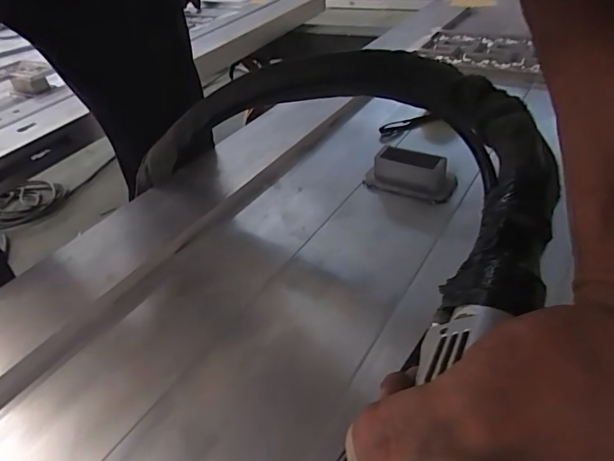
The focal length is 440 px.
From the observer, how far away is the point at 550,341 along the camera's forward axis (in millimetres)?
136

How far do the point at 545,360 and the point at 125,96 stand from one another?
57.3cm

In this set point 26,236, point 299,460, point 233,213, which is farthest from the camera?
point 26,236

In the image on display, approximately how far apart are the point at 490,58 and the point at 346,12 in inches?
79.32

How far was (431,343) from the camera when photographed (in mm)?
196

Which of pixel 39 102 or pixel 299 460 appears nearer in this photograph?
pixel 299 460

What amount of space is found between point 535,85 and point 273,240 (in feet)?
1.470

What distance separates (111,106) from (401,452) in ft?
1.874

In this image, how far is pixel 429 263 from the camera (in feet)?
1.315

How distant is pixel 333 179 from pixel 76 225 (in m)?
1.022

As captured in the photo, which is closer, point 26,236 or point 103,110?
point 103,110

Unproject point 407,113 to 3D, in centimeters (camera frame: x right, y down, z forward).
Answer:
(14.1, -16.4, 62.4)

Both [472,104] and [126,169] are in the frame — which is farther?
[126,169]

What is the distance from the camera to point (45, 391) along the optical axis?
34.5 centimetres

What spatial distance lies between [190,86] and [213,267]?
0.832 ft

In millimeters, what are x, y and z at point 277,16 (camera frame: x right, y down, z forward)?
(-76, -545, 1133)

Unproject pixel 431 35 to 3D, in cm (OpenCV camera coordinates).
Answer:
(23.1, -36.2, 82.5)

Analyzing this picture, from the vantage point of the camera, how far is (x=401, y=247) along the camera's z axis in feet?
1.409

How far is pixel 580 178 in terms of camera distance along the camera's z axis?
0.193 m

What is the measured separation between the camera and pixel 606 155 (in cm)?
18.4

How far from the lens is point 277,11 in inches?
44.52

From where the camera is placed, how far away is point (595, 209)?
179 mm

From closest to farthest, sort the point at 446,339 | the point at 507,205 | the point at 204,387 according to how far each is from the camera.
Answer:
the point at 446,339, the point at 507,205, the point at 204,387
